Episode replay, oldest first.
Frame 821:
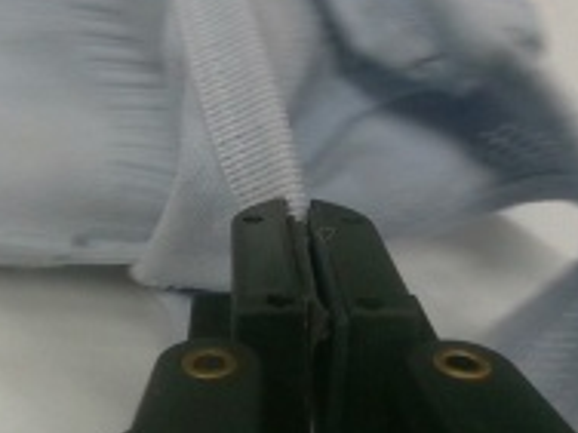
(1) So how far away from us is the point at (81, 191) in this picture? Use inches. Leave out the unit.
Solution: 5.4
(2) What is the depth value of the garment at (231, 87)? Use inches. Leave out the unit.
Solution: 4.7
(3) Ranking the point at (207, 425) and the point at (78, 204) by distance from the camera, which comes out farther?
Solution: point at (78, 204)
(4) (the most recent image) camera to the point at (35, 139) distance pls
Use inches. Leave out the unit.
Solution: 5.6
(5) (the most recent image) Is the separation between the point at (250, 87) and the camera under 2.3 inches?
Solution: No.
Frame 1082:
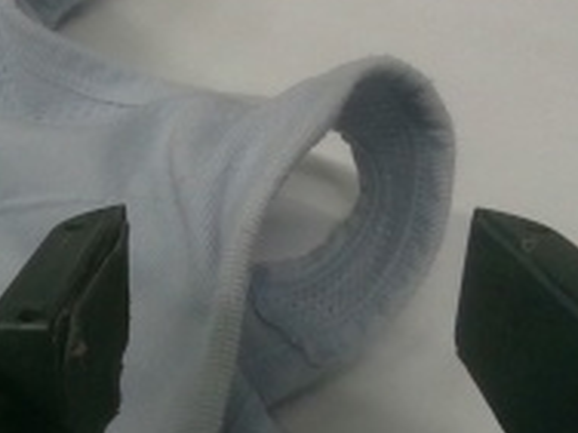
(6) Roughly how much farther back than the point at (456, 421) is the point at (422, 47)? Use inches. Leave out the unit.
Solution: 3.7
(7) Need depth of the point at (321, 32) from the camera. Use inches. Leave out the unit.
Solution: 10.9
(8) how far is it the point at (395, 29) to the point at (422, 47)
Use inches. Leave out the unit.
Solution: 0.6
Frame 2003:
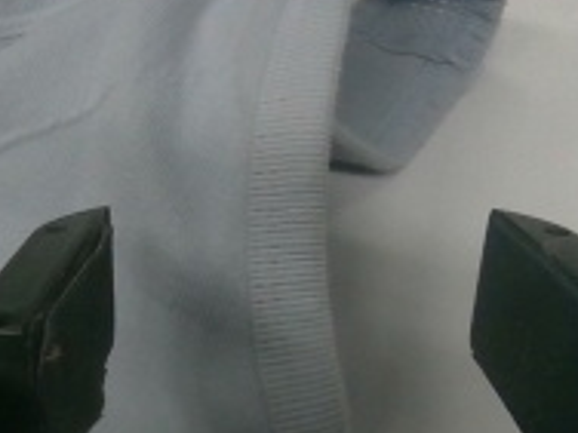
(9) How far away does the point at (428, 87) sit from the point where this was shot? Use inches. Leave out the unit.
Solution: 7.8
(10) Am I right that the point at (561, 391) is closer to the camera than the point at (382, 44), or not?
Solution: Yes.
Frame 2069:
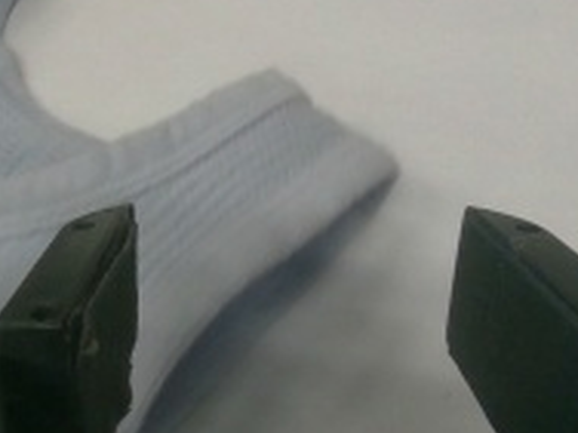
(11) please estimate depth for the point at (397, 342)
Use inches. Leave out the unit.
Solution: 6.8
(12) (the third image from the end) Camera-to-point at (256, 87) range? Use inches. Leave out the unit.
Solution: 10.0
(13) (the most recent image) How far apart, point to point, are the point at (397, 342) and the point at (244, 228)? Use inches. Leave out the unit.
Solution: 2.0
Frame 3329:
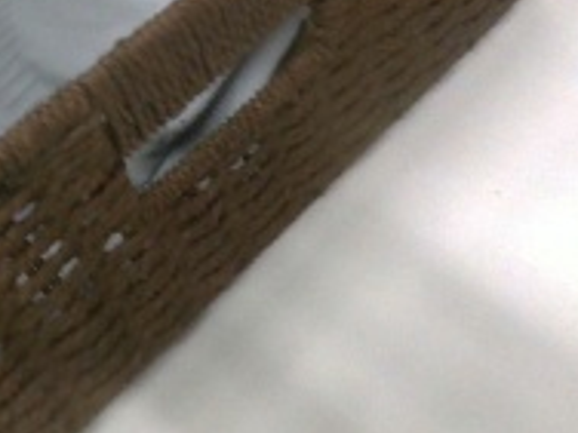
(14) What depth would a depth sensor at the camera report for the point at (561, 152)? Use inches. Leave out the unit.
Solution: 10.7
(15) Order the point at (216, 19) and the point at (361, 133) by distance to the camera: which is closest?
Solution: point at (216, 19)
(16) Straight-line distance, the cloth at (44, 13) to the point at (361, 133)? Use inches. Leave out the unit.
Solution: 5.2
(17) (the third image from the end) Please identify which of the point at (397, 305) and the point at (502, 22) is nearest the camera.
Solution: point at (397, 305)
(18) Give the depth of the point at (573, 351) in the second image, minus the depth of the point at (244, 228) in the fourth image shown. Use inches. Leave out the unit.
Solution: -4.1
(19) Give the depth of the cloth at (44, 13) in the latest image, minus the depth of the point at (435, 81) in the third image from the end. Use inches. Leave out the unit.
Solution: 2.0
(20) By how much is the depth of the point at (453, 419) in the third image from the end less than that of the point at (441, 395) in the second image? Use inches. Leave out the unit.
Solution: 1.2
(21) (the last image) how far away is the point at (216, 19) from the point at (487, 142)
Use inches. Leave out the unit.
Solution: 5.8
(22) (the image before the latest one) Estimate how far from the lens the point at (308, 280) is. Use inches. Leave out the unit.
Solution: 7.2
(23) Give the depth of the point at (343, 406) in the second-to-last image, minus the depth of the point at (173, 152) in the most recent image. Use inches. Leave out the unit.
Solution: -1.9
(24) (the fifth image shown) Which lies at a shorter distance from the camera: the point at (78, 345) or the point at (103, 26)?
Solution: point at (78, 345)
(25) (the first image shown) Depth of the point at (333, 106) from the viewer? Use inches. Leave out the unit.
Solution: 6.3
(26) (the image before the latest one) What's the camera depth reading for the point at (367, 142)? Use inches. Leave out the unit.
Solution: 8.0
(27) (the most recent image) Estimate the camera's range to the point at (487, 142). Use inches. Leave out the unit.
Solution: 11.0
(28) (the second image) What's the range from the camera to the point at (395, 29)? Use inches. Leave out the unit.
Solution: 11.1
